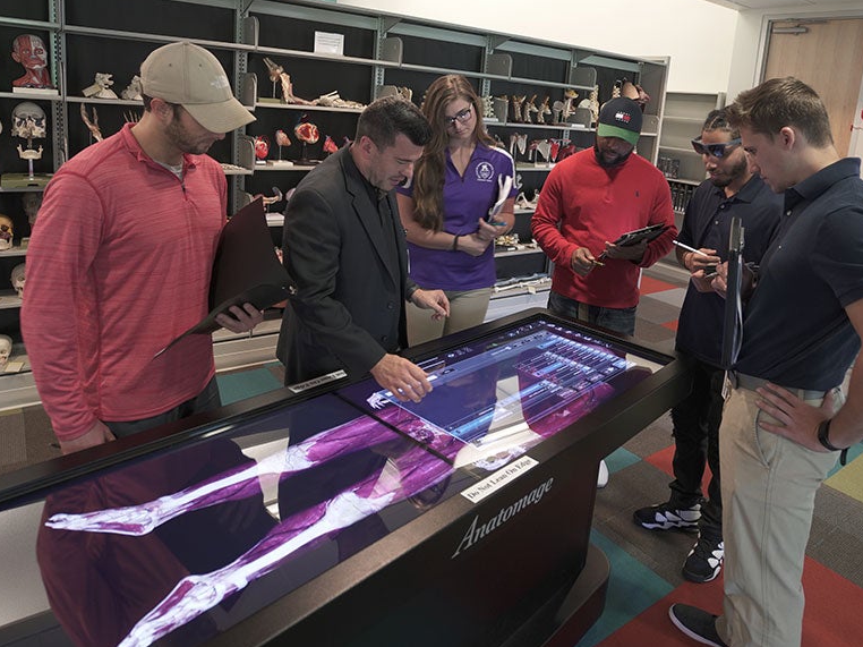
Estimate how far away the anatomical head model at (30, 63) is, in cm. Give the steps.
Opposite edges: (31, 33), (31, 88)
Real span ≈ 29.6 cm
Span in pixels = 88 - 33 = 55 px
Focal length ≈ 670 px
Distance = focal length × real span / span in pixels = 670 × 29.6 / 55 = 360.6 cm
